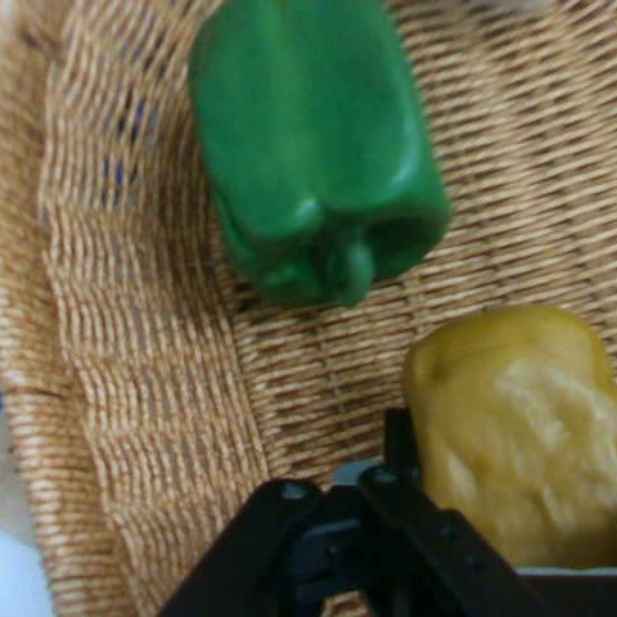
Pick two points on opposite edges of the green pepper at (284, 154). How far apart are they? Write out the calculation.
Actual size ≈ 5.9 cm
Endpoints: (208, 175), (424, 116)
Size in the image = sqrt((424 - 208)^2 + (175 - 116)^2) = 224 px
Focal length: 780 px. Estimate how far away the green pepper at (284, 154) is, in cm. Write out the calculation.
Distance from the camera = focal length * actual size / size in the image = 780 * 5.9 / 224 = 20.5 cm
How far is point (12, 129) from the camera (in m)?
0.211
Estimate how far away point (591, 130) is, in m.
0.265
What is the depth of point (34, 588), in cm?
26.0
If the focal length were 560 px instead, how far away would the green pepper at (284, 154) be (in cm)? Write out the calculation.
Distance from the camera = focal length * actual size / size in the image = 560 * 5.9 / 224 = 14.8 cm
